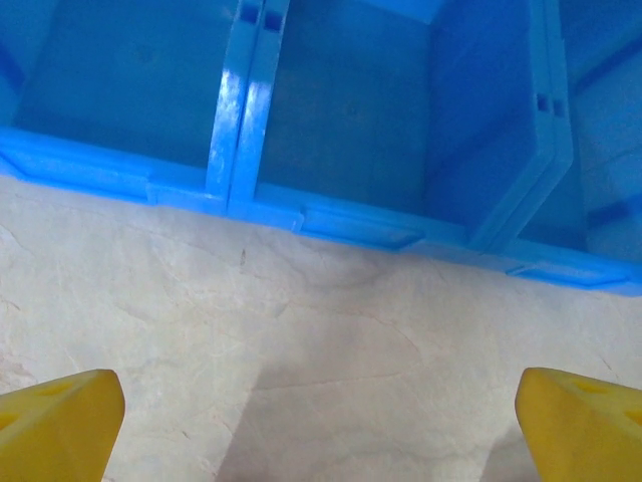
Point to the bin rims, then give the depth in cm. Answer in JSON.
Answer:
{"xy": [241, 130], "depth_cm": 18.3}

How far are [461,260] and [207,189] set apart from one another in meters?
0.17

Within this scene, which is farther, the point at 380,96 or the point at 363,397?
the point at 380,96

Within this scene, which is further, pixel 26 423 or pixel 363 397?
pixel 363 397

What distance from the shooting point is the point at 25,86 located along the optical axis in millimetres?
247

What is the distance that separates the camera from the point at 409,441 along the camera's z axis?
0.822 feet

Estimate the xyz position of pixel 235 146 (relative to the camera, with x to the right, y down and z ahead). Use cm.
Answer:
(-3.8, -4.6, 18.7)

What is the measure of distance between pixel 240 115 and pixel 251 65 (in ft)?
0.07

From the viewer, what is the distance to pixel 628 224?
0.30 metres

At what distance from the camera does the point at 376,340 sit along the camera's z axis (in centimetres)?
26.3

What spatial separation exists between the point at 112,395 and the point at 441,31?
1.163 feet

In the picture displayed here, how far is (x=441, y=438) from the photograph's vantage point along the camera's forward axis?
25.6cm

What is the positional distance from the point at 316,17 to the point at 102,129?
0.626 ft

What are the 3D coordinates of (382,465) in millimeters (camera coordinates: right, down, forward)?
(42, 138, 242)

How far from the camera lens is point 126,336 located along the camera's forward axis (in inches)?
8.93

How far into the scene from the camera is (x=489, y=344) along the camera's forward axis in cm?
28.3

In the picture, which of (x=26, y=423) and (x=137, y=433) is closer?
(x=26, y=423)

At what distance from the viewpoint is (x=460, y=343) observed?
0.912 feet
